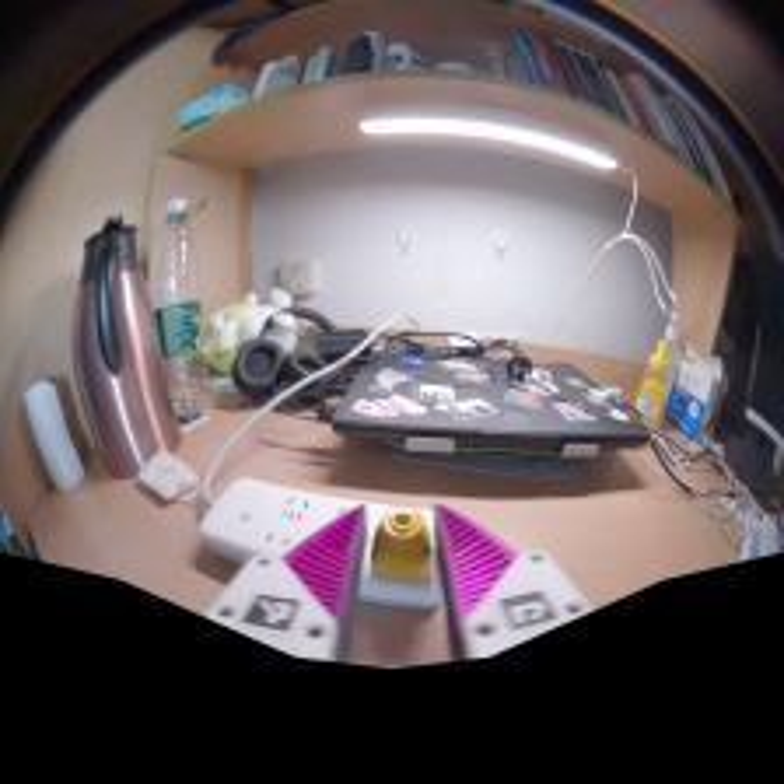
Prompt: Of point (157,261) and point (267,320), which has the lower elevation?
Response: Point (267,320)

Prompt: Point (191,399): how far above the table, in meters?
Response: 0.026 m

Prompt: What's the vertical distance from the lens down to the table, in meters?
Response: 0.196 m

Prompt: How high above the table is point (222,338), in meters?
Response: 0.087 m

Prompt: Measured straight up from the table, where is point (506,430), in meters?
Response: 0.060 m

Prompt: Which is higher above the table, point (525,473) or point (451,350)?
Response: Point (451,350)

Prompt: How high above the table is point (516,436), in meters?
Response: 0.056 m

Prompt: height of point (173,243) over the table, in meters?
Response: 0.252 m

